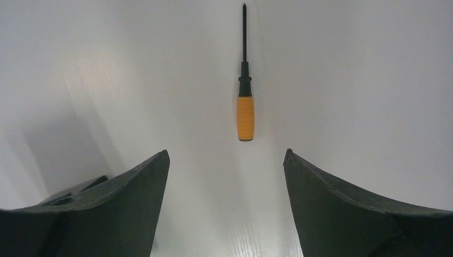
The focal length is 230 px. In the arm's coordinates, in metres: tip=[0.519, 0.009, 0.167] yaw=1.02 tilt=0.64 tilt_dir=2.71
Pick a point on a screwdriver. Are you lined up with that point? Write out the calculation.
Screwdriver: at (245, 109)
Where the gripper would land if lowered vertically: (236, 112)
Gap right in the image ~ 0.011 m
Gap up in the image ~ 0.005 m
Image right, in the arm's axes = (cos(yaw), sin(yaw)) = (cos(1.02), sin(1.02)) = (0.523, 0.852)
Image up, in the arm's axes = (-sin(yaw), cos(yaw)) = (-0.852, 0.523)
Move = gap right * image right + gap up * image up = 0.011 * (0.523, 0.852) + 0.005 * (-0.852, 0.523) = (0.001, 0.012) m
Goal = tip + move = (0.519, 0.009) + (0.001, 0.012) = (0.520, 0.021) m
Length of the move = sqrt(0.001**2 + 0.012**2) = 0.012 m
Lined up (within 0.02 m)? 0.012 < 0.02, so yes
